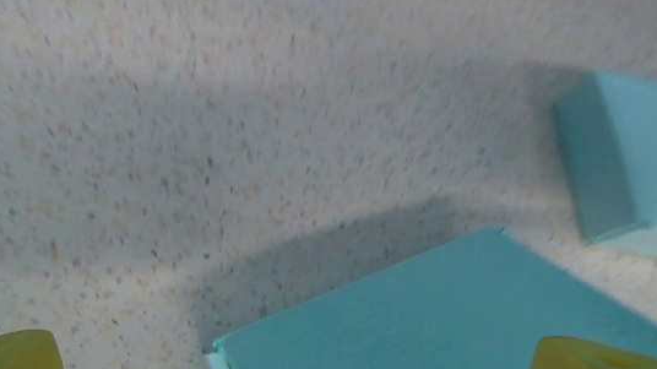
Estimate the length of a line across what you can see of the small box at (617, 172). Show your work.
Actual span ≈ 10.7 cm
Edges: (617, 75), (617, 248)
Span in the image = 248 - 75 = 173 px
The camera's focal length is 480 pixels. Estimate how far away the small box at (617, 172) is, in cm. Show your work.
Depth = focal length * actual span / span in the image = 480 * 10.7 / 173 = 29.7 cm
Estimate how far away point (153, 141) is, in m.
0.257
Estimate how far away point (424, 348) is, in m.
0.172
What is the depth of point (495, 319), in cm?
18.1
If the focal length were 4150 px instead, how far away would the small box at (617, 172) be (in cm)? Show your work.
Depth = focal length * actual span / span in the image = 4150 * 10.7 / 173 = 256.7 cm
